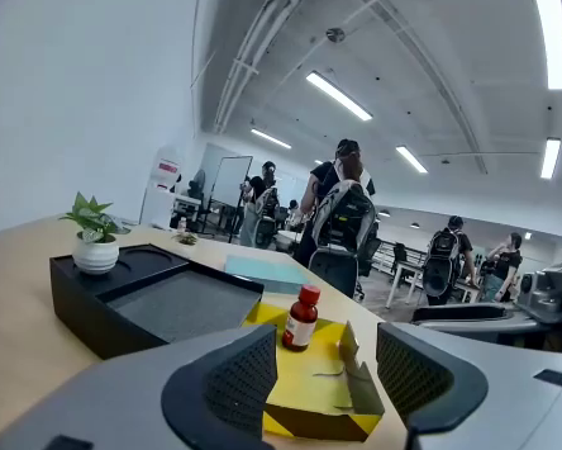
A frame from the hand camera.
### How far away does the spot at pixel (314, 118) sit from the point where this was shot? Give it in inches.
181.2

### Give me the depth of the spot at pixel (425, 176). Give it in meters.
4.283

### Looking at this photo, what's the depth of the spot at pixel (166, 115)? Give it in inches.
69.5

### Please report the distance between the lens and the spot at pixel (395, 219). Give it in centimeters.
480.3

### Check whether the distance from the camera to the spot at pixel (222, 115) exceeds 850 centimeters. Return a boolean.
false

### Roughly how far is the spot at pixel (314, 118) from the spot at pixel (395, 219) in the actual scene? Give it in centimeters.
362.7

